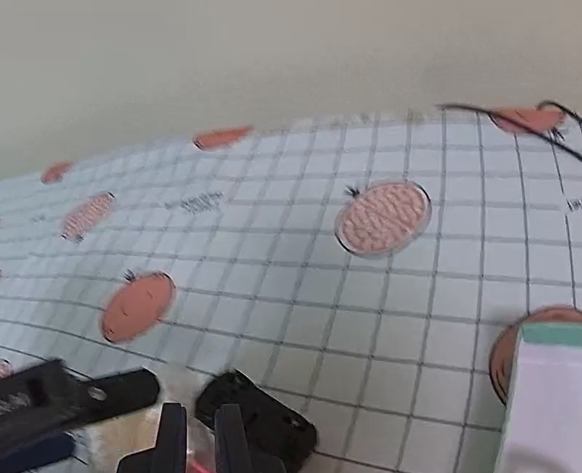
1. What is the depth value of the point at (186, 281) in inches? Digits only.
13.1
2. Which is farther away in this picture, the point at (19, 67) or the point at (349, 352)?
point at (19, 67)
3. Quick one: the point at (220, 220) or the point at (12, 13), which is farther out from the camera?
point at (12, 13)
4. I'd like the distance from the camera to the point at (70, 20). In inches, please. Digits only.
17.7
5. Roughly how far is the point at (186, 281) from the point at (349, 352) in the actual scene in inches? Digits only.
5.7
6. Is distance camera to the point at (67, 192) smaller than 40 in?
Yes.
